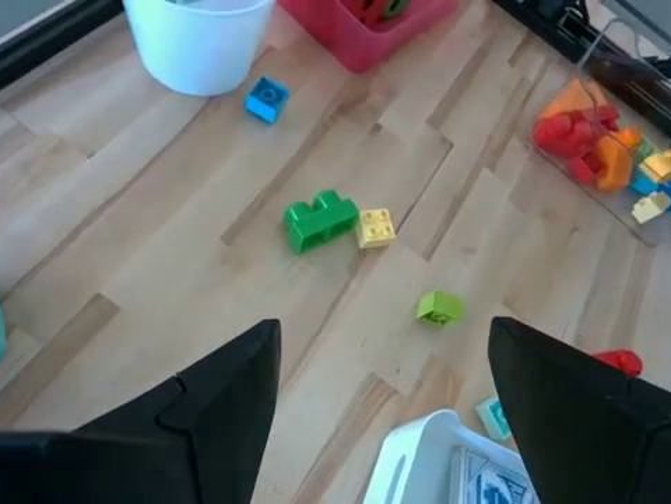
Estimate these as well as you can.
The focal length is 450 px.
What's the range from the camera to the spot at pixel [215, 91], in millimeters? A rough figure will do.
454 millimetres
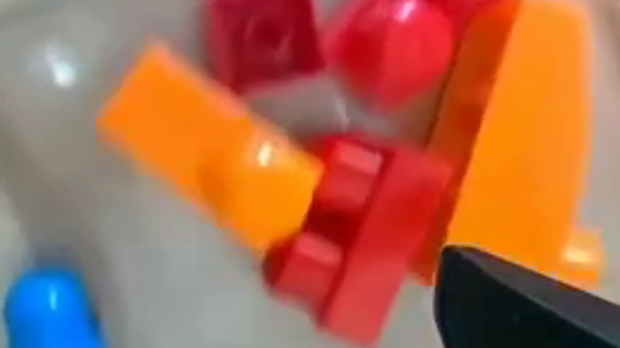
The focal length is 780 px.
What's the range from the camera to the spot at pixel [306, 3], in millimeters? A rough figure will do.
243 millimetres
